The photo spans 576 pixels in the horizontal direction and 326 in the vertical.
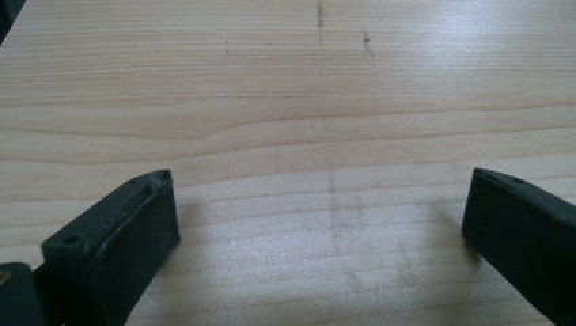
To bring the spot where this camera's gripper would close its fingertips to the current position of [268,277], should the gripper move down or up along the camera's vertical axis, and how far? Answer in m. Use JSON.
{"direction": "down", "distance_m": 0.031}

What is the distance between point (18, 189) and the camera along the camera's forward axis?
11.4 centimetres

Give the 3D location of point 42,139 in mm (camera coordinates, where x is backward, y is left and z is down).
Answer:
(-125, 105, -10)

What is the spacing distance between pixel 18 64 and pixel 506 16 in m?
0.258

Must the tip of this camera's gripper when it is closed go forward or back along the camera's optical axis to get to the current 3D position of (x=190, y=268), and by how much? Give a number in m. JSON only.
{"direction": "back", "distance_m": 0.026}

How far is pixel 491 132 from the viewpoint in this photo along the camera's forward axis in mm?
127

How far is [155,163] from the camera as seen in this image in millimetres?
123

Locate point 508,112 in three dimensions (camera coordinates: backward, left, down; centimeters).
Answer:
(-13.2, -10.0, -2.3)

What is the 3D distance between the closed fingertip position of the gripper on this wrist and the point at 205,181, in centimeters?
4.2

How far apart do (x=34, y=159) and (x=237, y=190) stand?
85mm

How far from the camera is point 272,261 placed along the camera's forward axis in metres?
0.102

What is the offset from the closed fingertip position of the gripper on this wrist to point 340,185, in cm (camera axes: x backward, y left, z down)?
(-0.1, -1.1, 0.1)

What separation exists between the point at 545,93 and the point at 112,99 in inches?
7.95

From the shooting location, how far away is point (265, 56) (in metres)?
0.148

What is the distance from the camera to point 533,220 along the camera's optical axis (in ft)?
0.220

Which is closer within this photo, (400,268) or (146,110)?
(400,268)

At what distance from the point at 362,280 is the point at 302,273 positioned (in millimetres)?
20

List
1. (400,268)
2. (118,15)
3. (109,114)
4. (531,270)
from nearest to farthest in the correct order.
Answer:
(531,270)
(400,268)
(109,114)
(118,15)

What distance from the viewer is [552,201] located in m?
0.067

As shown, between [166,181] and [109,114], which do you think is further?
[109,114]

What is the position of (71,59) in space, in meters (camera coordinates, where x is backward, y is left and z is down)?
(-0.147, 0.109, -0.052)

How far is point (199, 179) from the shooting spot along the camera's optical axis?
0.117 m

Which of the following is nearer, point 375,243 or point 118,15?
point 375,243

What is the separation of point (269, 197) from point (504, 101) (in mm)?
117

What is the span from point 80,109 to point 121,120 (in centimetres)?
2.1

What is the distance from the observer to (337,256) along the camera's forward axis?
0.336ft

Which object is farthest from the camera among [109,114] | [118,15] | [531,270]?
[118,15]
